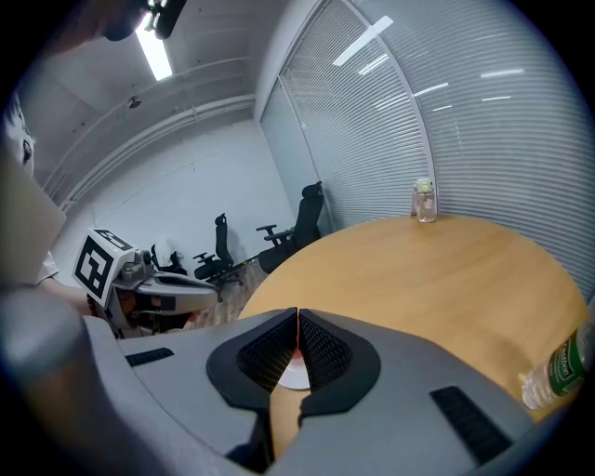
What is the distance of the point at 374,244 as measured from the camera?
1.615 feet

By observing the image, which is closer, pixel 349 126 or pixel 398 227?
pixel 398 227

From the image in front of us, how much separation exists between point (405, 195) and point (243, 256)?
256.6 centimetres

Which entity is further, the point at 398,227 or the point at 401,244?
the point at 398,227

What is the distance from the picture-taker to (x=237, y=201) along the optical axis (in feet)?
7.545

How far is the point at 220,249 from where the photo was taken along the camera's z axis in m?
1.973

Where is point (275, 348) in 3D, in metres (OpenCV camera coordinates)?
(-0.014, 0.068, 0.074)

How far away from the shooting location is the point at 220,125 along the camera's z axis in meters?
1.924

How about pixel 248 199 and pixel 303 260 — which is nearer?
pixel 303 260

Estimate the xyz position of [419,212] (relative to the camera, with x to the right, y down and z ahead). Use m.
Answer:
(0.517, -0.116, 0.486)

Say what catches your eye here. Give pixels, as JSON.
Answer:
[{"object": "plate", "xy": [294, 378]}]

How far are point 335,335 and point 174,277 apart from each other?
0.783 feet

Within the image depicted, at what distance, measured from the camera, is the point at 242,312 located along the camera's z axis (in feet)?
1.266

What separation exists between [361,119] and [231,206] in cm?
223.7

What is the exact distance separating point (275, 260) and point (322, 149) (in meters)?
1.164

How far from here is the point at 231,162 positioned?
6.993ft

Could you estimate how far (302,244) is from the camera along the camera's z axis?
4.450ft

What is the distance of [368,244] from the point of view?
50.3 centimetres
